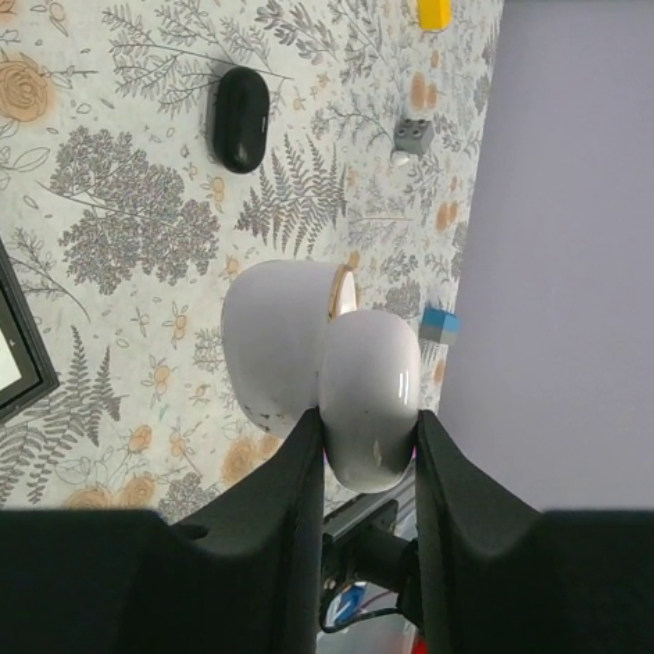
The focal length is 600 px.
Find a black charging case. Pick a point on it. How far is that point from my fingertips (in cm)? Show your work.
Where the fingertips would meet: pixel (374, 415), depth ~ 14.9 cm
Black charging case: pixel (243, 93), depth ~ 38.0 cm
Ahead = object depth - fingertip depth = 38.0 - 14.9 = 23.1 cm
Right of the fingertips ~ -8.7 cm
Down from the fingertips ~ -17.6 cm
Distance = sqrt(ahead**2 + right**2 + down**2) = sqrt(23.1**2 + (-8.7)**2 + (-17.6)**2) = 30.3 cm
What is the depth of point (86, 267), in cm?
32.6
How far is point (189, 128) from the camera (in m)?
0.372
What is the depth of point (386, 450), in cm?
13.0
